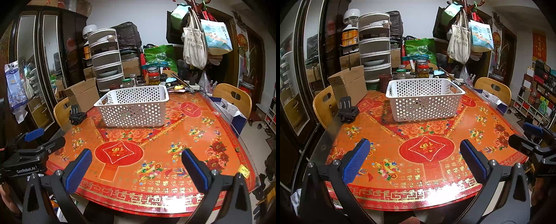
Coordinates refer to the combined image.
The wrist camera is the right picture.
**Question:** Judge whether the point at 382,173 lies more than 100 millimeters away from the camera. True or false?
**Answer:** true

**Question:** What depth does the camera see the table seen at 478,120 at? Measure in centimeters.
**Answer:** Roughly 42.9 centimeters from the viewpoint.

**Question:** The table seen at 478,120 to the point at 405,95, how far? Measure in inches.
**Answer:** It comes to 15.2 inches.

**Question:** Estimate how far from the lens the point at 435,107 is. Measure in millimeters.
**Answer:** About 392 millimeters from the camera.

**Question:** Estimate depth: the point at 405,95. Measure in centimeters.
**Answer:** I'd say 55.3 centimeters.

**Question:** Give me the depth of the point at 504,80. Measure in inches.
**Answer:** Maybe 63.5 inches.

